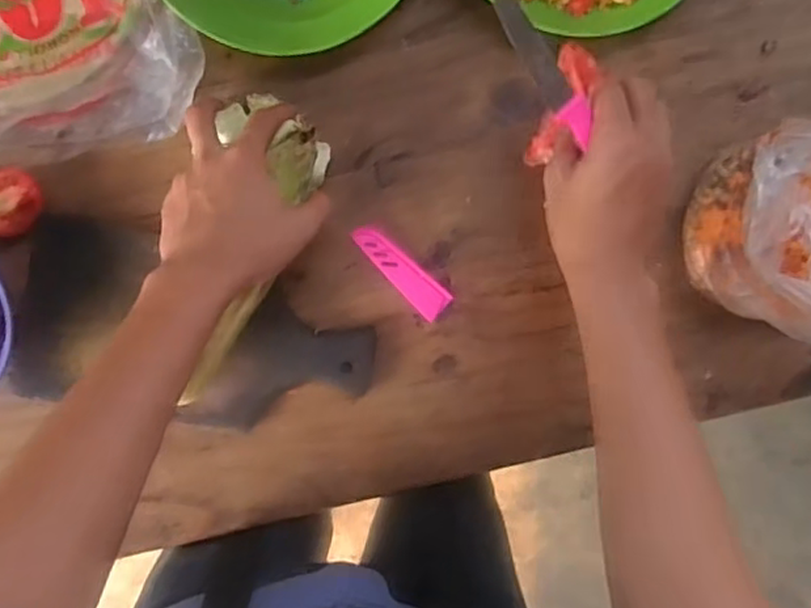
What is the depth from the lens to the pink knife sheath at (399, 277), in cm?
56.7
